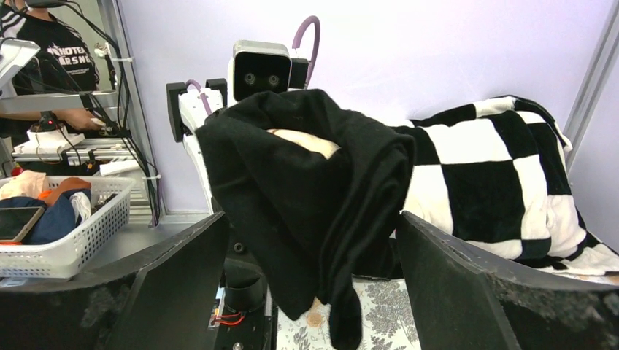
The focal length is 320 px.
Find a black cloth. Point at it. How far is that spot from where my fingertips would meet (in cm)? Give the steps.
Where the fingertips would meet: pixel (310, 217), depth ≈ 14.9 cm
Black cloth: pixel (312, 207), depth ≈ 11.6 cm
Ahead = object depth - fingertip depth = 11.6 - 14.9 = -3.3 cm
Right of the fingertips ≈ 0.1 cm
Down from the fingertips ≈ -0.8 cm
Distance = sqrt(ahead^2 + right^2 + down^2) = sqrt((-3.3)^2 + 0.1^2 + (-0.8)^2) = 3.4 cm
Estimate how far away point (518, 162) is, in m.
0.59
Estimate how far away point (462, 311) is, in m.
0.08
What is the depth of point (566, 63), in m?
0.70
